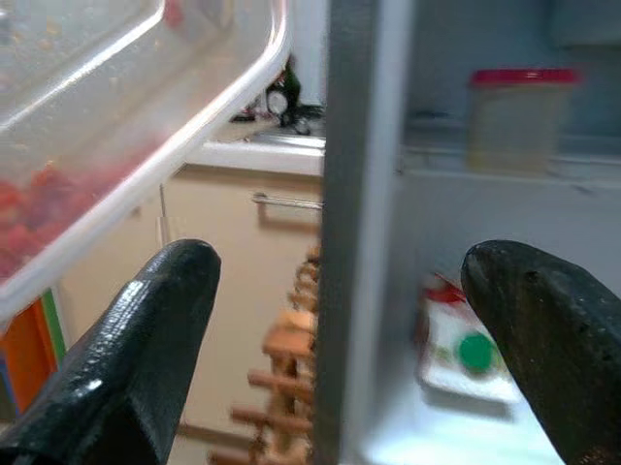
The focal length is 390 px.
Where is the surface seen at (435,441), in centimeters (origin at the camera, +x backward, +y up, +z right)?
(-30.8, -16.7, 9.8)

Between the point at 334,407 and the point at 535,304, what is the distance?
0.807 ft

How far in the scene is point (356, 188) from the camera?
23.2cm

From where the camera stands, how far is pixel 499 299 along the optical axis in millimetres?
86

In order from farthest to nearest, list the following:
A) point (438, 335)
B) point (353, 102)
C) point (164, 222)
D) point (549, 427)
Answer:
1. point (164, 222)
2. point (438, 335)
3. point (353, 102)
4. point (549, 427)

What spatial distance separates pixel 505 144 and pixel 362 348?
193mm

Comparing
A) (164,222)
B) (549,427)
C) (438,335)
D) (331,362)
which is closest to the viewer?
(549,427)

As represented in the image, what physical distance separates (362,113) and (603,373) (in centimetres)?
18.0

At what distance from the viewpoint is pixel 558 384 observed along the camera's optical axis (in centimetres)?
7.0

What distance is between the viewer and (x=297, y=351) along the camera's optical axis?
46.0cm

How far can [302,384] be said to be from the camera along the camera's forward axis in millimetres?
412

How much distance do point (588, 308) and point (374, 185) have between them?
0.172m

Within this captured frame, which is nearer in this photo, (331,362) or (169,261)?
(169,261)

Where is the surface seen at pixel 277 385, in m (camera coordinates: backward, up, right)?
(-0.421, -0.167, -0.036)

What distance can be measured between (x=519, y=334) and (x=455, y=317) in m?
0.290

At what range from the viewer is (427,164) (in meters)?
0.352

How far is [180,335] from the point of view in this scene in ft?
0.246

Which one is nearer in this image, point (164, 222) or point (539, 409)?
point (539, 409)

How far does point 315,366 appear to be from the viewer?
28.0cm

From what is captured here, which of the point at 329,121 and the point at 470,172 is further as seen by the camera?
the point at 470,172

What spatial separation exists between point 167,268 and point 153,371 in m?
0.022

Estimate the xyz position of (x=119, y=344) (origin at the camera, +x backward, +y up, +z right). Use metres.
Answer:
(-0.060, -0.018, -0.029)

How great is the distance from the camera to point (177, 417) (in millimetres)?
74
